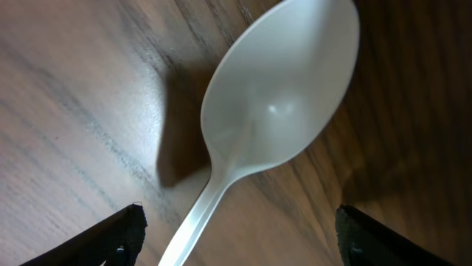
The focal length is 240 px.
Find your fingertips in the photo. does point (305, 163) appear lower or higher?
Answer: higher
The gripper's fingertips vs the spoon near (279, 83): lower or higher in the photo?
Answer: lower
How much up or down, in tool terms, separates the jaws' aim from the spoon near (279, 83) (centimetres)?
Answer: up 5.4 cm
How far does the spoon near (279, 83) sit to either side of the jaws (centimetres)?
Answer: right 1.3 cm
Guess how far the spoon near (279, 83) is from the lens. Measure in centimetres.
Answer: 7.3 cm
